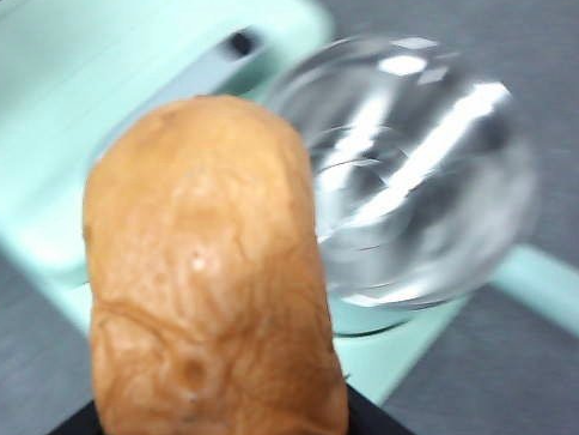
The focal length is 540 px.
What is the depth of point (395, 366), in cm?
34.3
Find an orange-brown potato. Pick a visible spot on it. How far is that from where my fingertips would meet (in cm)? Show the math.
Where the fingertips would meet: pixel (230, 400), depth ≈ 12.3 cm
Orange-brown potato: pixel (211, 308), depth ≈ 9.3 cm
Forward = object depth - fingertip depth = 9.3 - 12.3 = -3.0 cm
Right of the fingertips ≈ -0.4 cm
Down from the fingertips ≈ -2.3 cm
Total distance = sqrt(forward^2 + right^2 + down^2) = sqrt((-3.0)^2 + (-0.4)^2 + (-2.3)^2) = 3.8 cm
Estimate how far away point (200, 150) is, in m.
0.100
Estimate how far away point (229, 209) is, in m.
0.096
